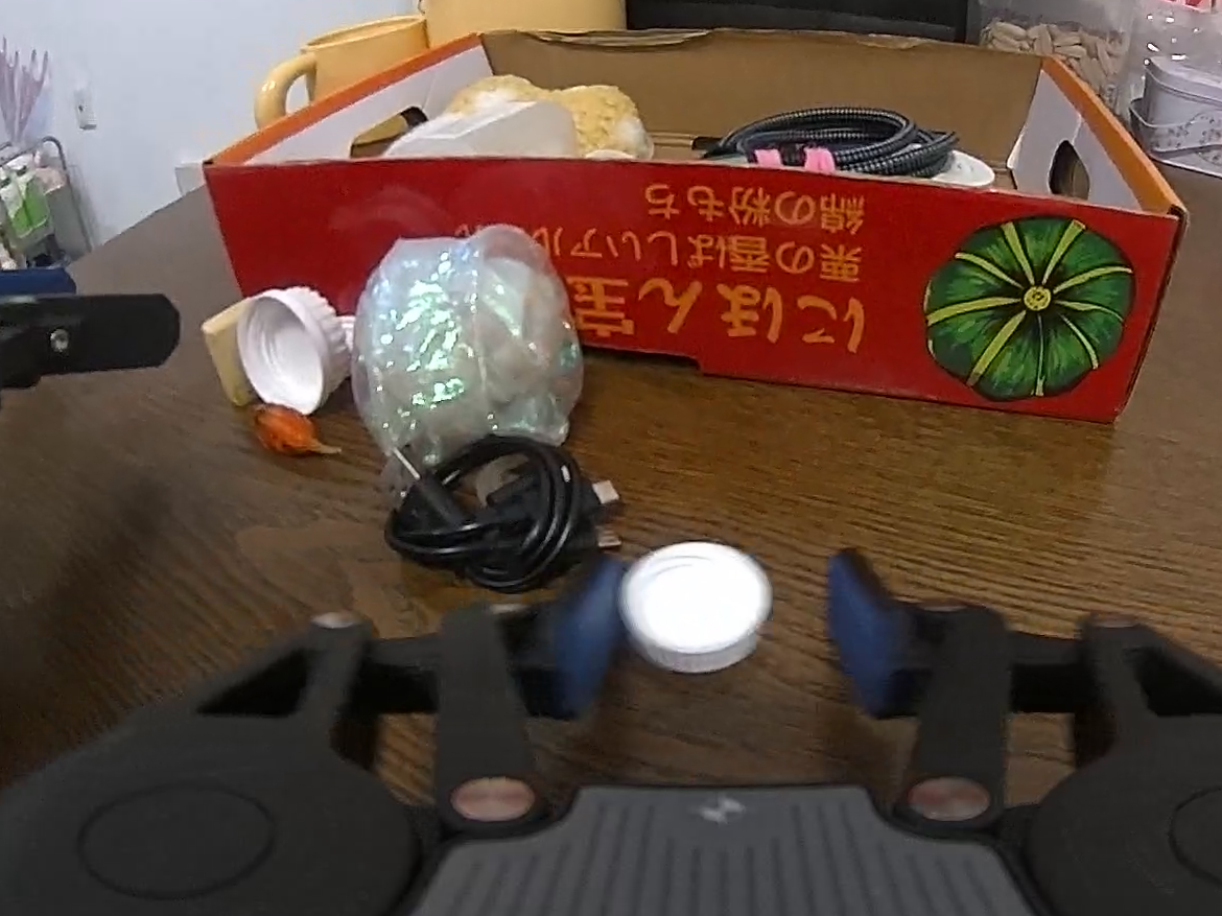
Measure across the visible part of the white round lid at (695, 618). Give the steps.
True size ≈ 2.5 cm
Opposite edges: (695, 542), (695, 673)
Size in the image = 673 − 542 = 131 px
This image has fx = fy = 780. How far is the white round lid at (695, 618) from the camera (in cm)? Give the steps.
Distance = focal length × true size / size in the image = 780 × 2.5 / 131 = 14.9 cm
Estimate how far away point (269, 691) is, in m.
0.073
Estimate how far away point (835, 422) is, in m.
0.221
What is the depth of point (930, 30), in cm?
47.7
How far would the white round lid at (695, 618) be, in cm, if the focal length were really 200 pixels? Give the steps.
Distance = focal length × true size / size in the image = 200 × 2.5 / 131 = 3.8 cm
